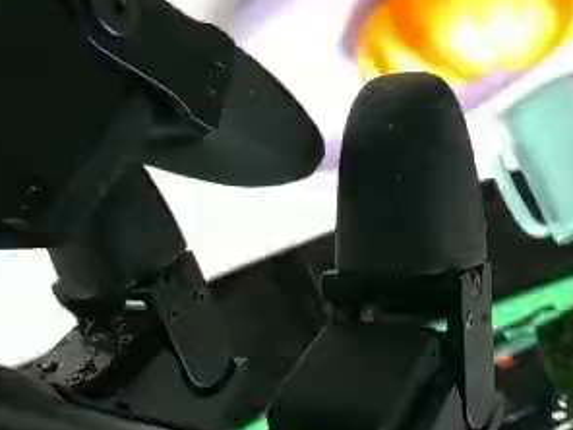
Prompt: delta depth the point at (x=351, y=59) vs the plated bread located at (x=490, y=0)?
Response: 2.5 inches

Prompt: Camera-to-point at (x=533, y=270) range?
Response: 39.4 inches

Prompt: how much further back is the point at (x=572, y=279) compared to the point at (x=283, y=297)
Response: 7.8 inches

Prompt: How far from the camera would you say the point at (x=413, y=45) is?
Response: 11.5 inches

